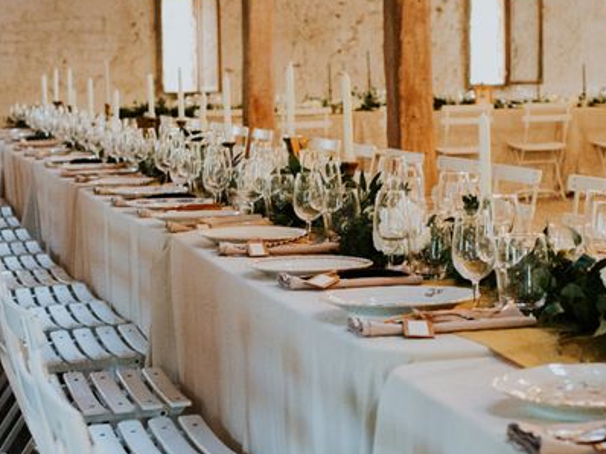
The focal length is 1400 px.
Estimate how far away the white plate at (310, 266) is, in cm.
350.6
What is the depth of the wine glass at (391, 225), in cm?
338.5
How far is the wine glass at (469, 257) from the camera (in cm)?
280.9
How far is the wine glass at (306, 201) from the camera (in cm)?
393.0
